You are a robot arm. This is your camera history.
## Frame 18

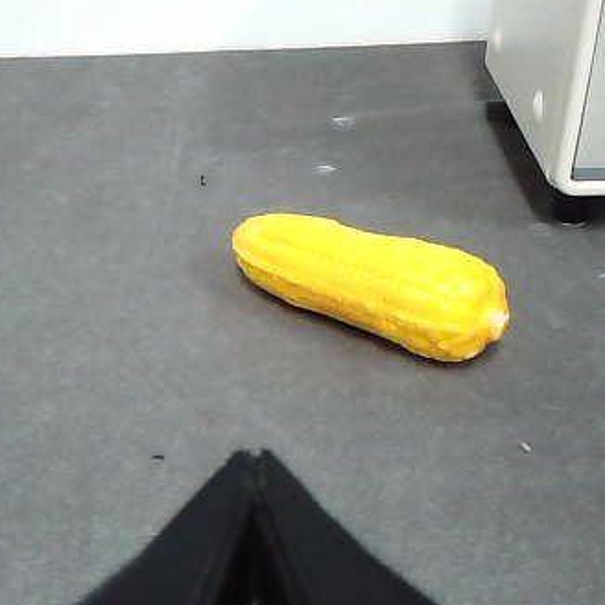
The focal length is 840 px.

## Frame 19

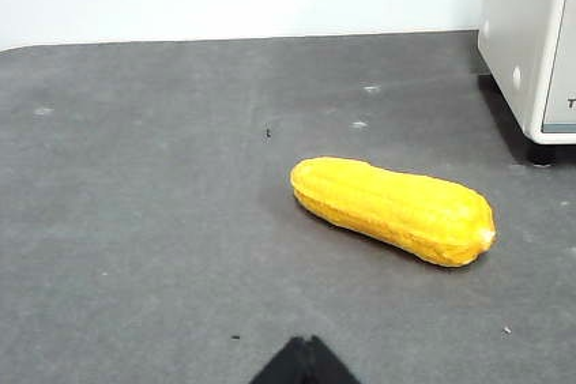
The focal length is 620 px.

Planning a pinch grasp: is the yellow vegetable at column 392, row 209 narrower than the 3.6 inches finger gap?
Yes.
